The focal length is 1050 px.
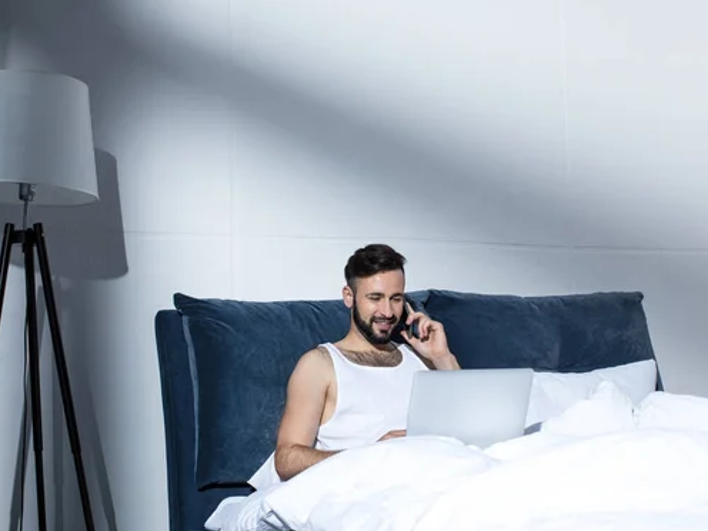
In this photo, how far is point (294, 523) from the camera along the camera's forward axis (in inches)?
90.0

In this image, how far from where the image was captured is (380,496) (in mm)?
2136

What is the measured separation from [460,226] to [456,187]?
0.51ft

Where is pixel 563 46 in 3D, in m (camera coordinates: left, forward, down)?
(-0.89, 4.42, -0.93)

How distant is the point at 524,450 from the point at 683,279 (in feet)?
8.33

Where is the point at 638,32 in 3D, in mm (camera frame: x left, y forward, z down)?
(-1257, 4594, -1030)

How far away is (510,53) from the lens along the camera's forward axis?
430cm

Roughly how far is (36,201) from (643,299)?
8.27 feet

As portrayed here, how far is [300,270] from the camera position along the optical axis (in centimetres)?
381

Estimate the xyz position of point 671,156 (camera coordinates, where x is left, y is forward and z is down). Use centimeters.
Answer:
(-141, 462, -48)

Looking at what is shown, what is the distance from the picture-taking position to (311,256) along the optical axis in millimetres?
3830

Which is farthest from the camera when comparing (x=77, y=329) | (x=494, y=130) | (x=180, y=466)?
(x=494, y=130)

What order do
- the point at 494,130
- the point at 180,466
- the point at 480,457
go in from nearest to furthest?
the point at 480,457 → the point at 180,466 → the point at 494,130

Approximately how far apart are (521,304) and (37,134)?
5.65 ft

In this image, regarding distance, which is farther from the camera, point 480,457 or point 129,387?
point 129,387

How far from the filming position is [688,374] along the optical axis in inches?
179

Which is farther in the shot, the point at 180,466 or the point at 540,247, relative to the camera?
the point at 540,247

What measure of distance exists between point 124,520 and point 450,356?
1227mm

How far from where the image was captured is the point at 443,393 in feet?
8.00

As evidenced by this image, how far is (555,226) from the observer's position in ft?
14.2

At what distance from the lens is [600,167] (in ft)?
14.6

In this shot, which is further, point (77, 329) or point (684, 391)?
point (684, 391)

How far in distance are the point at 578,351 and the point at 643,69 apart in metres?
1.56
